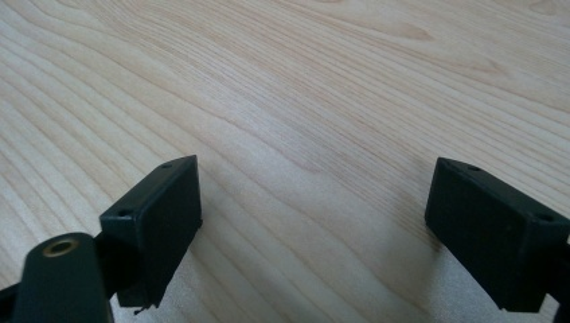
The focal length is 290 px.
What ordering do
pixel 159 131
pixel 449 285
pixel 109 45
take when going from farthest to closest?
pixel 109 45 → pixel 159 131 → pixel 449 285

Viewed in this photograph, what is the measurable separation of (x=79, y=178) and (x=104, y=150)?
13 millimetres

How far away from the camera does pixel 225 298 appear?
89mm

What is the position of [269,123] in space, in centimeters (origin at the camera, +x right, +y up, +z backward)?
(-0.6, 1.6, -11.9)

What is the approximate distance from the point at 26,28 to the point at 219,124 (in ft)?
0.39

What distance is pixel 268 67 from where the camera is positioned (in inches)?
5.26

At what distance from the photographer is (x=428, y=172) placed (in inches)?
4.28

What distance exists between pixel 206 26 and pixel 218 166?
8.1 centimetres

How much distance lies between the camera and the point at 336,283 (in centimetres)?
9.1

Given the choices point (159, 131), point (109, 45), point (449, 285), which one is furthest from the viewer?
point (109, 45)

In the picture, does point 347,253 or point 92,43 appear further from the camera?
point 92,43

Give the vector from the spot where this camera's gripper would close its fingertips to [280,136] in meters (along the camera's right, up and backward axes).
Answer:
(-0.011, 0.016, -0.004)

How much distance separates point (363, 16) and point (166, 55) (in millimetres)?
101

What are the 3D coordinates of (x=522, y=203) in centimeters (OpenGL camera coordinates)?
(5.0, -0.9, -6.1)

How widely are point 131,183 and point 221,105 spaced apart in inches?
1.83

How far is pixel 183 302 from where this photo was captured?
8.9cm

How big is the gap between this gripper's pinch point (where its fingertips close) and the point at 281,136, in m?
0.02

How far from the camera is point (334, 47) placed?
140 mm

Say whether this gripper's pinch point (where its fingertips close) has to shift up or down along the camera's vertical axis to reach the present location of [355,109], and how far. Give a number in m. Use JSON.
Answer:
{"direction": "up", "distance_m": 0.028}

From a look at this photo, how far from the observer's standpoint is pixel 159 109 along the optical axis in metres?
0.12

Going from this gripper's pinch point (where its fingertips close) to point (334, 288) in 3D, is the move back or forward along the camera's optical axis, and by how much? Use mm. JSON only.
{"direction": "back", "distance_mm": 22}

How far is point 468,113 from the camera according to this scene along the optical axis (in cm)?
12.1

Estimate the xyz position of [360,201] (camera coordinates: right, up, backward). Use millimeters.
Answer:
(27, -14, -104)

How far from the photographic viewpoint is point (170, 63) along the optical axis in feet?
0.44

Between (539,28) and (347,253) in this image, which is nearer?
(347,253)

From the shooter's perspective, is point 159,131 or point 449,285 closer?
point 449,285

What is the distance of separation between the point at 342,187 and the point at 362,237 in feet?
0.06
